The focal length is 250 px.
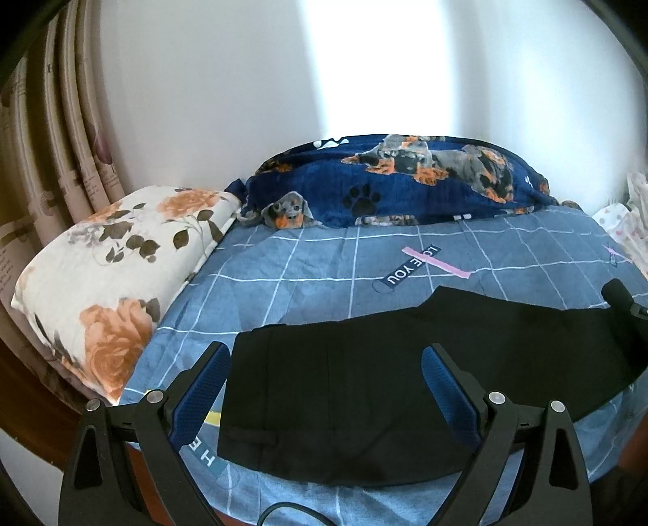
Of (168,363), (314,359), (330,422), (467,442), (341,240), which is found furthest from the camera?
(341,240)

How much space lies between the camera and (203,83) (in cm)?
48.3

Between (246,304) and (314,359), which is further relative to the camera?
(246,304)

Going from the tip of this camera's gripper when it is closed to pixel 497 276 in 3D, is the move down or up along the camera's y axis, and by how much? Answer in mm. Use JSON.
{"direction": "up", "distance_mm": 30}

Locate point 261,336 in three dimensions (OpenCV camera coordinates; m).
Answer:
(-0.072, 0.072, 0.276)

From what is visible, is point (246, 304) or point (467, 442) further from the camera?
point (246, 304)

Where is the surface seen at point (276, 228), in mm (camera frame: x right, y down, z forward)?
(-108, -102, 550)

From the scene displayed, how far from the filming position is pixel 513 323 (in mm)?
259

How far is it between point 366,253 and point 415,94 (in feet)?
1.493

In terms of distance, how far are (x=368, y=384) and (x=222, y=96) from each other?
2.421 ft

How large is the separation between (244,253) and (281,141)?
0.343 metres

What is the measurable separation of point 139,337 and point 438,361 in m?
0.440

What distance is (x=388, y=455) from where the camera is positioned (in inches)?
6.97

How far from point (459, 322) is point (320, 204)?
14.13 inches

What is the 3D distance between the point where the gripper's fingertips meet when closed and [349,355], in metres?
0.141

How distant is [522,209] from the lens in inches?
18.74

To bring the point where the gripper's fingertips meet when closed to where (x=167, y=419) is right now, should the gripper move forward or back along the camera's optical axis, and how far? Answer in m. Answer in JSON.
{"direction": "back", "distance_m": 0.073}

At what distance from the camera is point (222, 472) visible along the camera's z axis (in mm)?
181

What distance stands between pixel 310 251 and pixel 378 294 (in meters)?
0.167

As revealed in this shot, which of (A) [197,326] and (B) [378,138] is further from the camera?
(B) [378,138]

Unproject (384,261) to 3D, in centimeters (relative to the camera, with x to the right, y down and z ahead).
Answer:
(10.2, -2.1, 41.8)

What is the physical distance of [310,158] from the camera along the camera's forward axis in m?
0.562

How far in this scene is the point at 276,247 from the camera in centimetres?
49.6

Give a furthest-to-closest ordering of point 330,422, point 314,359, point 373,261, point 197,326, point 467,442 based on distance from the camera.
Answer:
point 373,261 → point 197,326 → point 314,359 → point 330,422 → point 467,442

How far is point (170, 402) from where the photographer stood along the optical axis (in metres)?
0.063

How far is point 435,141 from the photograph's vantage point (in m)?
0.526

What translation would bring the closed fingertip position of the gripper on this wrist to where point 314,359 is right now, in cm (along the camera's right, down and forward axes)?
(-1.0, 5.7, 12.4)
